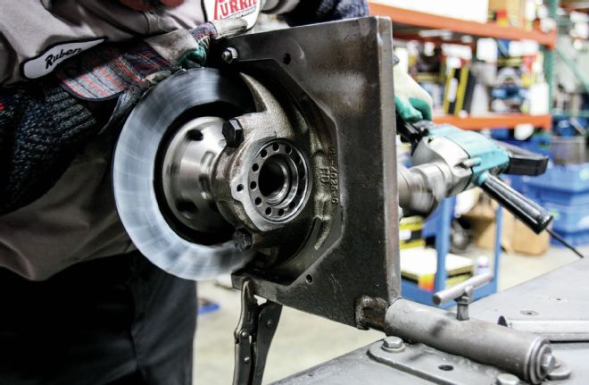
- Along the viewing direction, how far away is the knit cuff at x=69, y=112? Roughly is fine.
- 1106mm from the camera.
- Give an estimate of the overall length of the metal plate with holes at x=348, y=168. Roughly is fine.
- I'd guess 385mm.
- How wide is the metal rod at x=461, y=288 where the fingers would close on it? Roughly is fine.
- Around 13mm across.
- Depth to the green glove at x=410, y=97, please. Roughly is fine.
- It's about 1510mm away.
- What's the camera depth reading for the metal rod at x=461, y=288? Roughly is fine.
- 1062mm from the camera.
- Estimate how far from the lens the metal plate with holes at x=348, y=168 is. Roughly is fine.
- Its depth is about 1105mm.
